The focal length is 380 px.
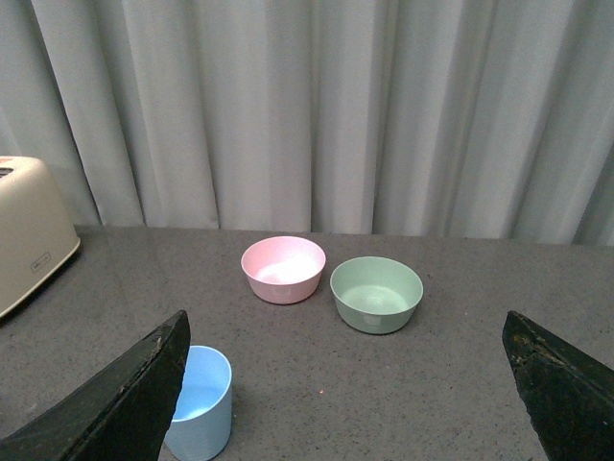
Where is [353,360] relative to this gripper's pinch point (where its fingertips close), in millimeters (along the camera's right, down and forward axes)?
(46, 124, 346)

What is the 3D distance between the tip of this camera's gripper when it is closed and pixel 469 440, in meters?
0.348

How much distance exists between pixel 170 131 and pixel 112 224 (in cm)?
24.1

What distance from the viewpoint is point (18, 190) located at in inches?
20.23

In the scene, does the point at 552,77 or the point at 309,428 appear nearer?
the point at 309,428

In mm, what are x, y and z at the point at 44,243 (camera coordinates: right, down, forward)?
(-388, 12, 558)

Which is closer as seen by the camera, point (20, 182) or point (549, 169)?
point (20, 182)

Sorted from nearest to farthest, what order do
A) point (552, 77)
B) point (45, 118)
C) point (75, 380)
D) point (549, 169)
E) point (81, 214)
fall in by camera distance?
1. point (75, 380)
2. point (552, 77)
3. point (45, 118)
4. point (549, 169)
5. point (81, 214)

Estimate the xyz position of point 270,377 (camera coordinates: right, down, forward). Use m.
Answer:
(-0.042, 0.159, 0.425)

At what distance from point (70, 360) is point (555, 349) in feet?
1.677

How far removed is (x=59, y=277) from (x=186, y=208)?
22.7cm

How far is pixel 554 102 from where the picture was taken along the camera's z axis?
1.944 ft

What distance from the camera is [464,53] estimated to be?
558mm

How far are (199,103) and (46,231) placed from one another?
0.982ft

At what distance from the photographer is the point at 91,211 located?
0.718m

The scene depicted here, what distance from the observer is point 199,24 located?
552 millimetres

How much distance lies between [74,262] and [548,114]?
0.794 m

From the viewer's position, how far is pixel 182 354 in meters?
0.094

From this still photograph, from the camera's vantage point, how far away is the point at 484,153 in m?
0.650

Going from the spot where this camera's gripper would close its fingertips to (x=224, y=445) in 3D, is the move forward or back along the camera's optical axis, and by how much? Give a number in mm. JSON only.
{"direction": "forward", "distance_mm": 254}

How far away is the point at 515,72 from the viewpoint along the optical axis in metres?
0.571

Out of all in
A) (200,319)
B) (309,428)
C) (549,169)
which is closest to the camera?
(309,428)

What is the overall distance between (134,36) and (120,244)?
33.7 centimetres

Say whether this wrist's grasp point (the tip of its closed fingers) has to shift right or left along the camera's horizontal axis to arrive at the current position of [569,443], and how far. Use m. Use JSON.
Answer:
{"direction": "right", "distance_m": 0.046}

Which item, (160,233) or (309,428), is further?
(160,233)

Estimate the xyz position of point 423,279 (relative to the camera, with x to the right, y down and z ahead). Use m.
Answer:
(0.177, 0.067, 0.584)

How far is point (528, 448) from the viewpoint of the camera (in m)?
0.356
